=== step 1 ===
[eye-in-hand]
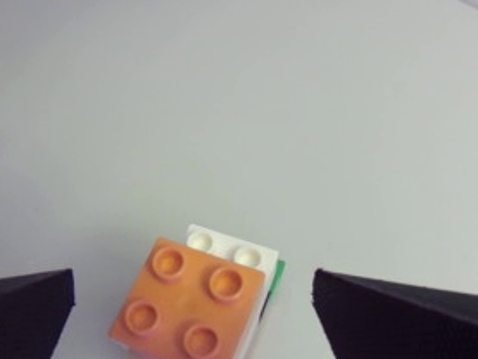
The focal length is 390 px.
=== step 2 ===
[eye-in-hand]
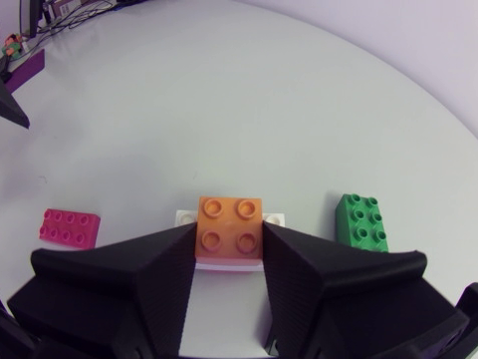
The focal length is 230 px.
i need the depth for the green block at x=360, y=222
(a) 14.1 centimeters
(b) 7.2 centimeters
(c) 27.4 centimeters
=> a
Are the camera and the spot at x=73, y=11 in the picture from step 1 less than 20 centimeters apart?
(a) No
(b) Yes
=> a
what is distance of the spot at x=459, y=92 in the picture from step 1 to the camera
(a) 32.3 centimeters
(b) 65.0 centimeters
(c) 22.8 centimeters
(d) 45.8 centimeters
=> a
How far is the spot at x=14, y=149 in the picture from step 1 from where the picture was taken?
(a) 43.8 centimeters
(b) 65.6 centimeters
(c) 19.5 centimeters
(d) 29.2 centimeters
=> d
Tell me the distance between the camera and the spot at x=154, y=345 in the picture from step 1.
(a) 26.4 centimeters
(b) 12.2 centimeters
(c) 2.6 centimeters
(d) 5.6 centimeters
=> b
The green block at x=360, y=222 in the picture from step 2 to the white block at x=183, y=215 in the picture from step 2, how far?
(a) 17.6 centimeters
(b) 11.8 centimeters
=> b
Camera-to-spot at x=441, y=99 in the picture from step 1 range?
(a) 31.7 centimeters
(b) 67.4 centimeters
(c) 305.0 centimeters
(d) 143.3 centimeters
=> a
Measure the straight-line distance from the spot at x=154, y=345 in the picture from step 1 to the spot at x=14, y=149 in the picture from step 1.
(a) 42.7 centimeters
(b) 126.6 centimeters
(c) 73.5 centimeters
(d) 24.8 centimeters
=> d
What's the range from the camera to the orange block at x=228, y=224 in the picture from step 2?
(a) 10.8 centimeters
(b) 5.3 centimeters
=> a
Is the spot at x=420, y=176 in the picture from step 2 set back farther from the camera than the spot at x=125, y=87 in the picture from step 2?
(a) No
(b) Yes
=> a
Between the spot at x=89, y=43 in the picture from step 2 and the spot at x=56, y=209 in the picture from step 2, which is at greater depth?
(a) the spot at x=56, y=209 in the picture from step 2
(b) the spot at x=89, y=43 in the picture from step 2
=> b
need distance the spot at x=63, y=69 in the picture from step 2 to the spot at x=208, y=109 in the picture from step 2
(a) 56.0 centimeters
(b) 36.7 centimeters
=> b
